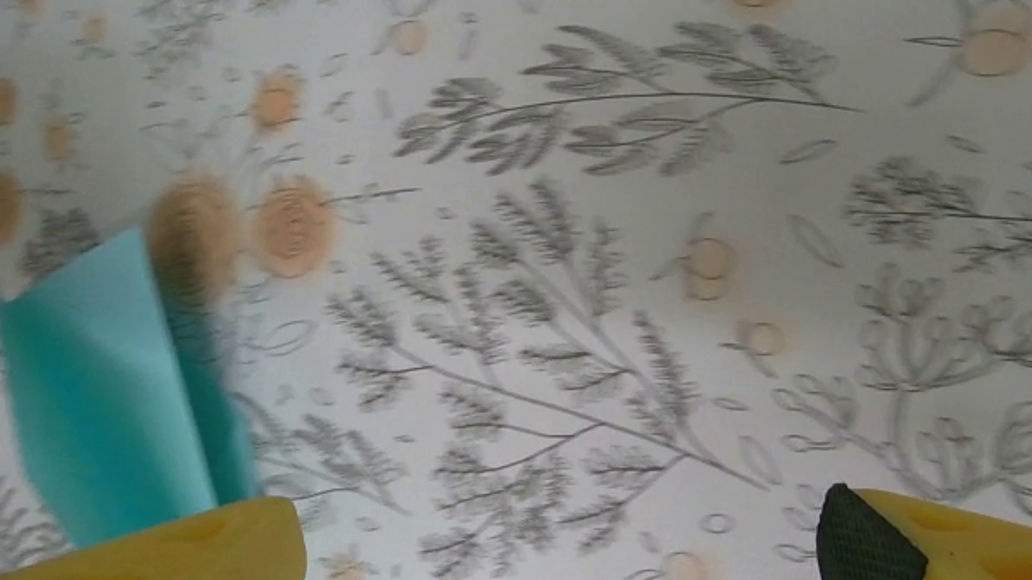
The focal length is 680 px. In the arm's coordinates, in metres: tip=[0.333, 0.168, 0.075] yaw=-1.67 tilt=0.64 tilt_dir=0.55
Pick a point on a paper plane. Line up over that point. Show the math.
Paper plane: pixel (104, 389)
Where the gripper would land: (675, 439)
Error right in the picture ≈ -0.171 m
Error up in the picture ≈ 0.007 m
Picture right, in the arm's axes = (cos(yaw), sin(yaw)) = (cos(-1.67), sin(-1.67)) = (-0.099, -0.995)
Picture up, in the arm's axes = (-sin(yaw), cos(yaw)) = (0.995, -0.099)
Move = error right · picture right + error up · picture up = -0.171 · (-0.099, -0.995) + 0.007 · (0.995, -0.099) = (0.024, 0.169) m
New position = tip + move = (0.333, 0.168) + (0.024, 0.169) = (0.357, 0.337) m
Length of the move = √(0.024² + 0.169²) = 0.171 m
Lined up to begin with (within 0.02 m)? 0.171 ≥ 0.02, so no
